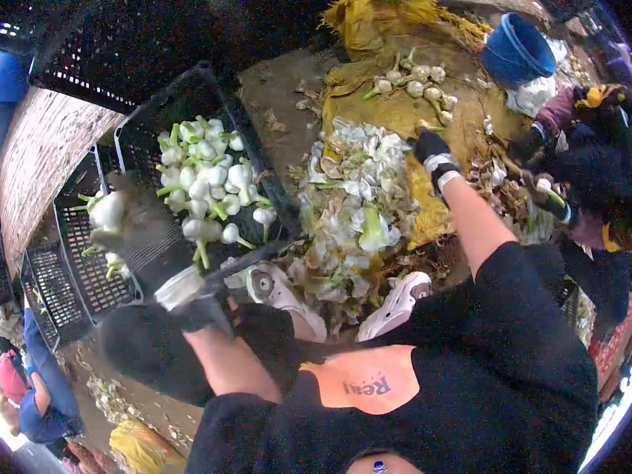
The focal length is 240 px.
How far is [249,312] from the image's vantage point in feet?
1.599

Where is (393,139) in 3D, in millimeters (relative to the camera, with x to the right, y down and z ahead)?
(209, -257, 589)

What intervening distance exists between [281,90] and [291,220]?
38.3cm

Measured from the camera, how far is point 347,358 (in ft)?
0.912

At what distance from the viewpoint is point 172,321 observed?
0.246m

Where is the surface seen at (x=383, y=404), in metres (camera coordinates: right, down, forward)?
(0.073, 0.173, 0.201)

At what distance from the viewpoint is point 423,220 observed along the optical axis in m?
0.637

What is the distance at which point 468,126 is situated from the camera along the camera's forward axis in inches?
23.65

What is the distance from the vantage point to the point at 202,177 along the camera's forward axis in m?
0.499

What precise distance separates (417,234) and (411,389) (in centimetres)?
50.2

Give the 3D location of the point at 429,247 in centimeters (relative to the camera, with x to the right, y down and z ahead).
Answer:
(33.5, 3.2, 66.0)

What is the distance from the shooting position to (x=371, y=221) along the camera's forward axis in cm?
53.9

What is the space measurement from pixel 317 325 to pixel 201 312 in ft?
1.298

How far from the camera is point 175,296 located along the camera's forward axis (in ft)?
0.794

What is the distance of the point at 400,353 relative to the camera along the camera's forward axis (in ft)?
0.818
